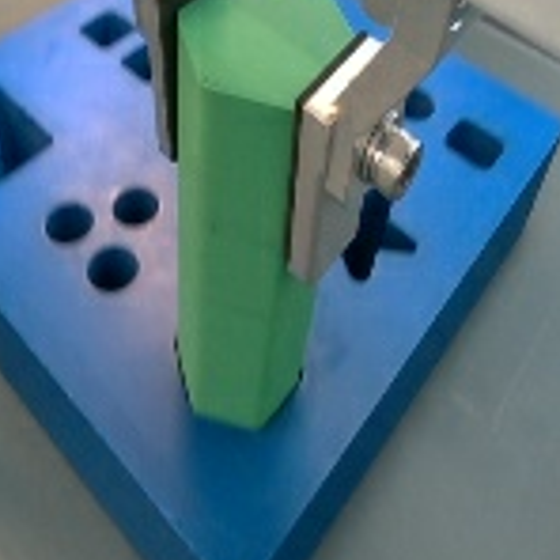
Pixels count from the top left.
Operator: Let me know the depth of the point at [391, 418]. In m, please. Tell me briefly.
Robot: From the viewpoint of this photo, the point at [391, 418] is 0.230 m away.
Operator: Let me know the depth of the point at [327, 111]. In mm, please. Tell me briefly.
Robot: The estimated depth of the point at [327, 111] from the camera is 118 mm.
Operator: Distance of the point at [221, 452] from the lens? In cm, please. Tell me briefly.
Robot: The point at [221, 452] appears at a camera distance of 18.0 cm.
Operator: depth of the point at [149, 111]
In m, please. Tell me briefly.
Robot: The distance from the camera to the point at [149, 111] is 0.265 m.
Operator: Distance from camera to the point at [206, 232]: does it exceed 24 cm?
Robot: No.
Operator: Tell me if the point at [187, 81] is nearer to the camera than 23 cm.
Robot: Yes.
